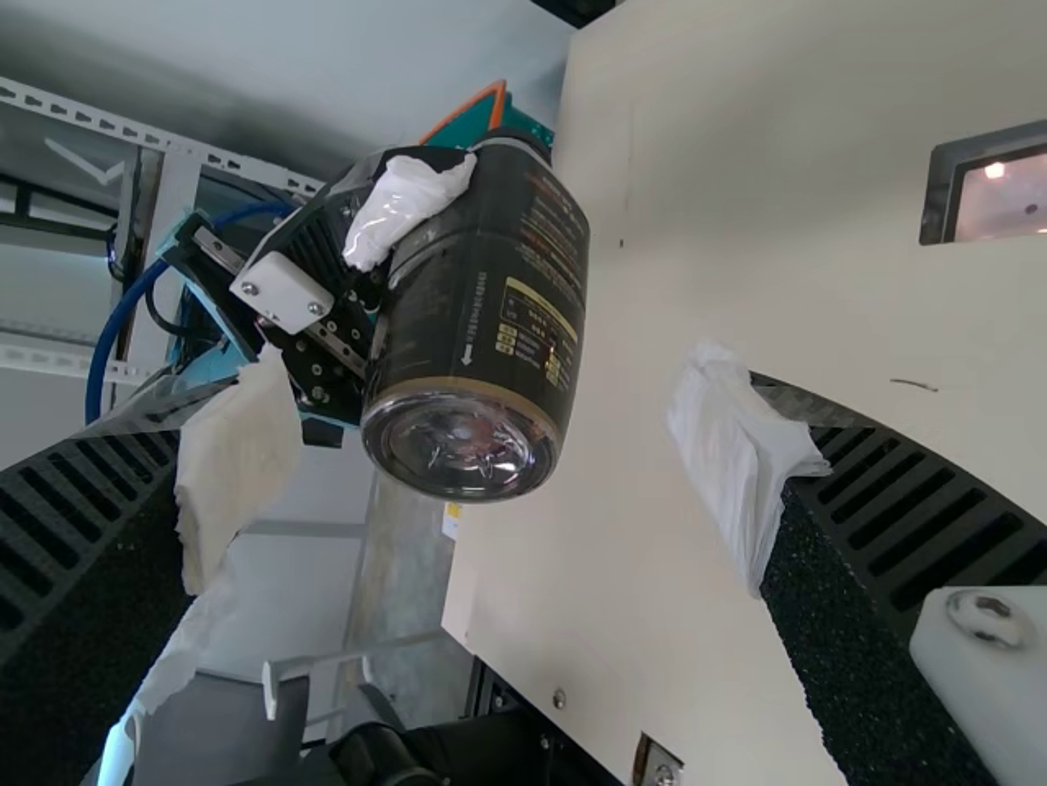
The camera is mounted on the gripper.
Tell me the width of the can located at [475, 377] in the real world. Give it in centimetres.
6.5 centimetres

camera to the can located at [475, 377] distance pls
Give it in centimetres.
18.2 centimetres

